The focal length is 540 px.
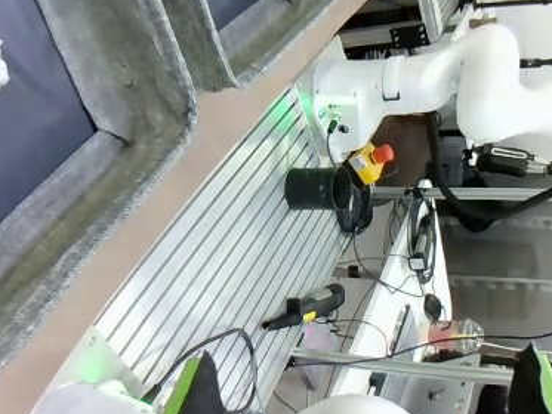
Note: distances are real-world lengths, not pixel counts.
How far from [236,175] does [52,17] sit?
0.497m

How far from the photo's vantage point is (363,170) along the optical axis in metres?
1.153

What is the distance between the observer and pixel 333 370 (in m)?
1.011

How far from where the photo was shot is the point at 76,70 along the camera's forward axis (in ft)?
1.340

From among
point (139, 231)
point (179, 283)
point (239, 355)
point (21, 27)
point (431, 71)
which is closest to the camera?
point (21, 27)

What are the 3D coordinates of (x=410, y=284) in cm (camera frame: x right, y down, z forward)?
(32.5, 18.8, 126.4)

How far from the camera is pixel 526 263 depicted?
3.162 meters

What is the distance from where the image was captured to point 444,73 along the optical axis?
931 mm

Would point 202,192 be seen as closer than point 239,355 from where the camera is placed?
Yes

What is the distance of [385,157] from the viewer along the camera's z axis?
1161 mm

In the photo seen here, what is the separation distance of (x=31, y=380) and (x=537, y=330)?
3.005 metres

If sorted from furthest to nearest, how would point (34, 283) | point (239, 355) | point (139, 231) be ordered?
point (239, 355), point (139, 231), point (34, 283)

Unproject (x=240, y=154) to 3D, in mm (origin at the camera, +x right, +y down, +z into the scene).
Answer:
(-58, -84, 860)

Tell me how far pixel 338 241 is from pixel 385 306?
0.582 ft

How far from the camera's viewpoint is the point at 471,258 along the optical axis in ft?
10.985

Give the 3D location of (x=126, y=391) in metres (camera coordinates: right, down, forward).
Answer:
(-0.191, 0.227, 0.630)

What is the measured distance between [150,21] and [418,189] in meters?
1.037

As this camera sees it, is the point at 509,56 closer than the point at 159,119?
No

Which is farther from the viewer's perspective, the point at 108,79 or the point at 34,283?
the point at 108,79

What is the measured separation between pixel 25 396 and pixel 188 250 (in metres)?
0.400

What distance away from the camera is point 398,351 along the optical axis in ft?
3.976

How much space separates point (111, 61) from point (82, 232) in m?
0.156

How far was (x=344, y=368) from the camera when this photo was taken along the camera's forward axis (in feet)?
3.246
